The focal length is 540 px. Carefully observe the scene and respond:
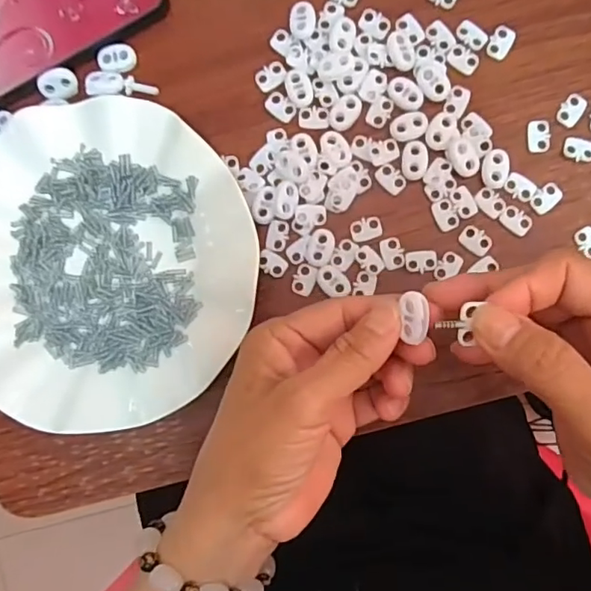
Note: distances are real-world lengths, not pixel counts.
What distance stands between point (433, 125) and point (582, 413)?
0.668ft

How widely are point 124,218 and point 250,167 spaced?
0.08 meters

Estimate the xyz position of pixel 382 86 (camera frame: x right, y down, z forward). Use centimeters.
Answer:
(5.3, -12.4, 33.2)

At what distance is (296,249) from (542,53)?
7.43 inches

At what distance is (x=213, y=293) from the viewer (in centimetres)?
32.6

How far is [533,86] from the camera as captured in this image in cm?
32.6

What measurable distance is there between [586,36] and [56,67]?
319mm

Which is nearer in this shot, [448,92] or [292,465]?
[292,465]

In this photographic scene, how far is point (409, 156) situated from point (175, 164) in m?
0.14

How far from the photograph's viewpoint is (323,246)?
0.33 meters

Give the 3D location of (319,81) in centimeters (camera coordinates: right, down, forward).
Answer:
(1.6, -12.7, 33.7)

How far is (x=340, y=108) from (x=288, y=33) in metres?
0.06

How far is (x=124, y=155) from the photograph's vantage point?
13.17 inches

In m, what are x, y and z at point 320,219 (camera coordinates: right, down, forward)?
(0.016, -0.045, 0.330)

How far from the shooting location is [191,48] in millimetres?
351

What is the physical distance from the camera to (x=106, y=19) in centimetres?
34.6

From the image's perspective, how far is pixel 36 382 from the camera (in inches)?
12.93

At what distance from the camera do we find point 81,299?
33.8 cm

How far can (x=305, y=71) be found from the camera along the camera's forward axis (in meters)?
0.34

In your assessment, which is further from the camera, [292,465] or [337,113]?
[337,113]
